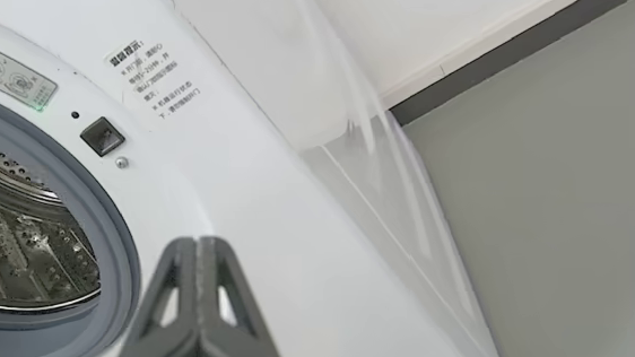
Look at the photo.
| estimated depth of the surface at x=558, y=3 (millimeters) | 930 |
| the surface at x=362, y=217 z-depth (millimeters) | 406 |
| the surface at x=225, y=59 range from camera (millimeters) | 312 |
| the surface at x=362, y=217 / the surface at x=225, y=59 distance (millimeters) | 156 |
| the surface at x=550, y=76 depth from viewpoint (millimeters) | 932 |
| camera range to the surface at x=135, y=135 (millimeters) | 346 |
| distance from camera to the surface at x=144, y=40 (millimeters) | 293 |
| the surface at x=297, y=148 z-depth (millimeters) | 355 |
